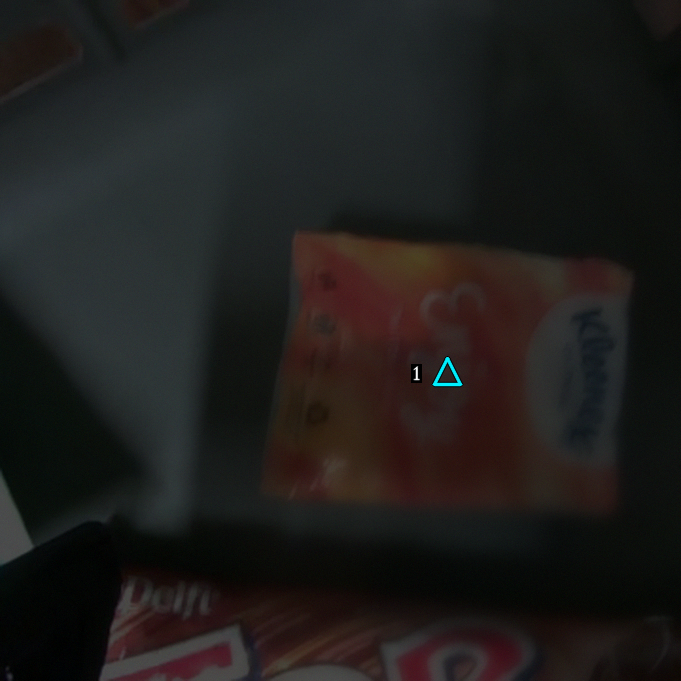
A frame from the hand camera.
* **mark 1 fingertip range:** 0.04 m.
